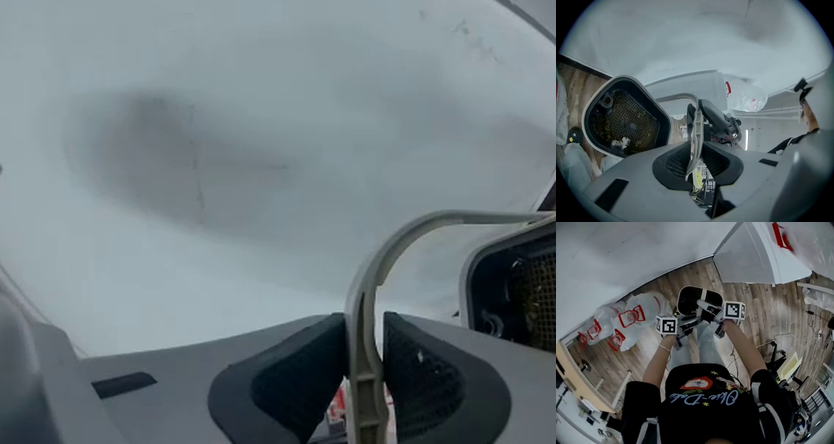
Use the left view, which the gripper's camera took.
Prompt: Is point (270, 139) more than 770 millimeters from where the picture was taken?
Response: no

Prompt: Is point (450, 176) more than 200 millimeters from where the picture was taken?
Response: yes

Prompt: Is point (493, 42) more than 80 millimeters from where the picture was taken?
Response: yes

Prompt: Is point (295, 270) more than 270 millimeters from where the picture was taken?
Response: yes

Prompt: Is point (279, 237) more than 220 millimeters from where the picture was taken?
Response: yes

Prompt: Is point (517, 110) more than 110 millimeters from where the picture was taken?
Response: yes

